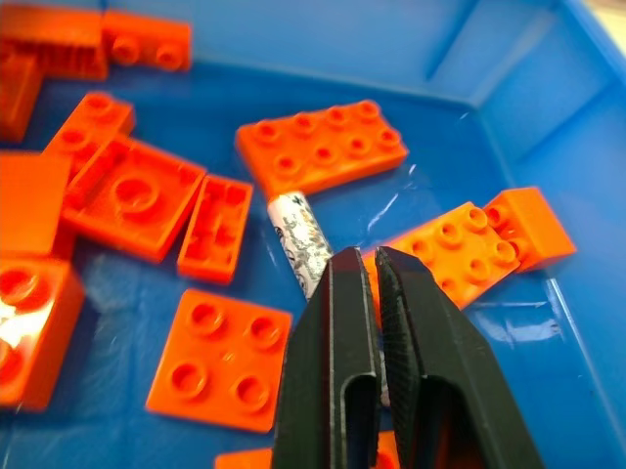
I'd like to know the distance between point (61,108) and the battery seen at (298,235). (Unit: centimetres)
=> Roughly 9.9 cm
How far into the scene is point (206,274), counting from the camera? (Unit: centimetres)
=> Roughly 12.0 cm
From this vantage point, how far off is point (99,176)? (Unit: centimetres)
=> Roughly 12.0 cm
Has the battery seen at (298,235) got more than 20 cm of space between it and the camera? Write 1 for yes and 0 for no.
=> 0
